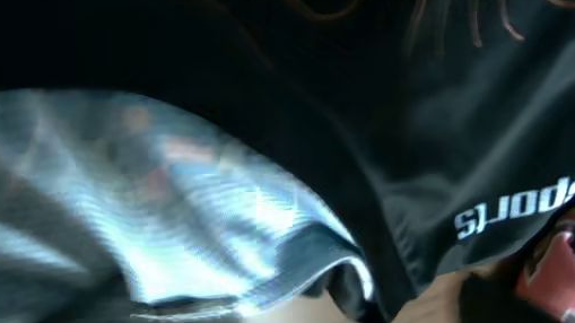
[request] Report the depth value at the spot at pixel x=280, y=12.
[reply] 7.8 cm
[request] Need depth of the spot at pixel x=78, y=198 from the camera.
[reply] 7.7 cm
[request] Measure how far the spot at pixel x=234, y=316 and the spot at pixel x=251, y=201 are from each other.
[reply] 4.6 cm
